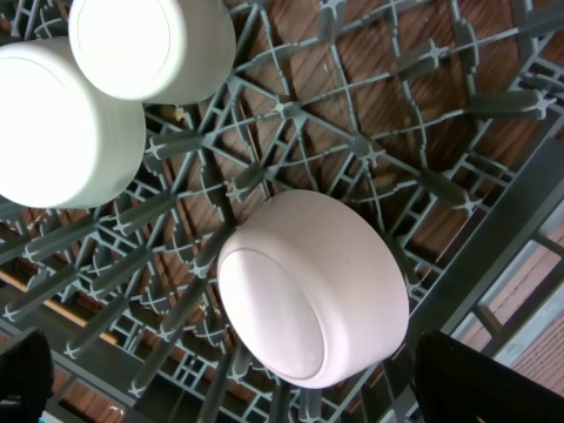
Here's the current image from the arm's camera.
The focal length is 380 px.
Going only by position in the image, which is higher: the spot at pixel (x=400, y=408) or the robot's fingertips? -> The robot's fingertips are higher in the image.
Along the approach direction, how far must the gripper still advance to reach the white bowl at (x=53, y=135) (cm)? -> The white bowl at (x=53, y=135) is 14.7 cm ahead.
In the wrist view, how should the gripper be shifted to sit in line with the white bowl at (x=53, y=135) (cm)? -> 10.5 cm left and 1.9 cm up.
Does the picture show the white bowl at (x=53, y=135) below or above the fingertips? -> The white bowl at (x=53, y=135) appears above the fingertips in the picture.
